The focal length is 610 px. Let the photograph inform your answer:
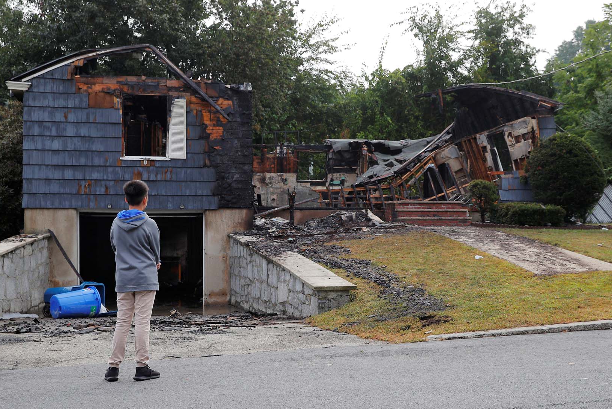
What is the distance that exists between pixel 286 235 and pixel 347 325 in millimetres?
7057

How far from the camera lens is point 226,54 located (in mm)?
23758

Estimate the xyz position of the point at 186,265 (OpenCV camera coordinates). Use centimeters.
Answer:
(-476, 241, 2413)

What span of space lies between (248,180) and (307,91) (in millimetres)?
19041

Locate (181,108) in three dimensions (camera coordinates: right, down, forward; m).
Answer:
(-3.29, -2.54, 16.12)

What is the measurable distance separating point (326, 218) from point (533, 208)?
5.78 meters

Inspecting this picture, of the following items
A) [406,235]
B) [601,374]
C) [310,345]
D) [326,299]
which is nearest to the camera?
[601,374]

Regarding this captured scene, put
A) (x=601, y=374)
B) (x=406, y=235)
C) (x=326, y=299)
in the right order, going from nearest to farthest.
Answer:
(x=601, y=374)
(x=326, y=299)
(x=406, y=235)

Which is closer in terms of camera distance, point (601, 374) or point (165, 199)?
point (601, 374)

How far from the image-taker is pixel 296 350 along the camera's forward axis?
21.4 feet

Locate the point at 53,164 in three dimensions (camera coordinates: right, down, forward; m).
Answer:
(-6.39, -1.01, 15.45)

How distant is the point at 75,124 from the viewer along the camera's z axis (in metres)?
15.5

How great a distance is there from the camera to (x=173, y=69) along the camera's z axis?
15674mm

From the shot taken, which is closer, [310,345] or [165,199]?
[310,345]

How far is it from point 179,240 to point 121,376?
19.6 meters

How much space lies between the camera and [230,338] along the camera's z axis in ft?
25.2

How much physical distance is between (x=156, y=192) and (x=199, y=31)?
38.7 ft

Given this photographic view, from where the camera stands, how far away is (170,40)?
24008 millimetres

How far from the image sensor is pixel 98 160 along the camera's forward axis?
614 inches

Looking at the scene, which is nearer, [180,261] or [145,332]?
[145,332]

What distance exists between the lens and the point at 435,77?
34.0 m

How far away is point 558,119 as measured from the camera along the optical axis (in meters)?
36.4

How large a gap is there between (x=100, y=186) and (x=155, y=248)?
35.8 feet
